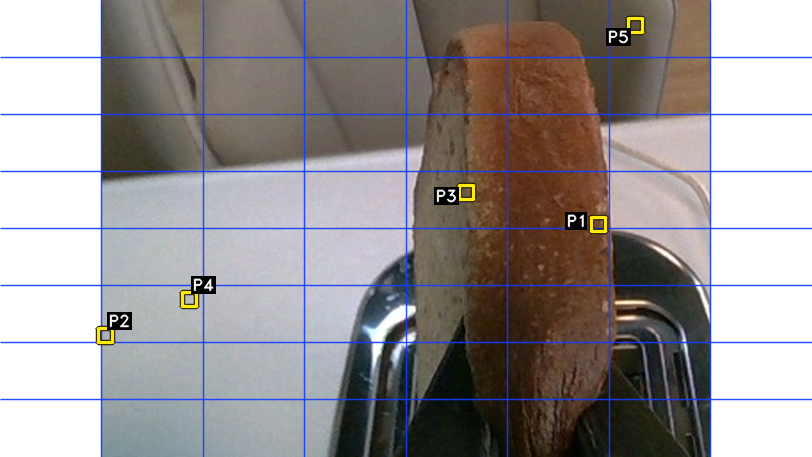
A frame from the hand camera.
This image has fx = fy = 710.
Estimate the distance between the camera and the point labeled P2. approximately 23.2 in
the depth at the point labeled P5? approximately 27.1 in
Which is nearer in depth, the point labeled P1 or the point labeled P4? the point labeled P1
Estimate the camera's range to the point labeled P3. approximately 3.3 in
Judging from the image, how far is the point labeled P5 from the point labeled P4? approximately 19.4 in
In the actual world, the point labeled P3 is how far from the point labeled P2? approximately 22.4 in
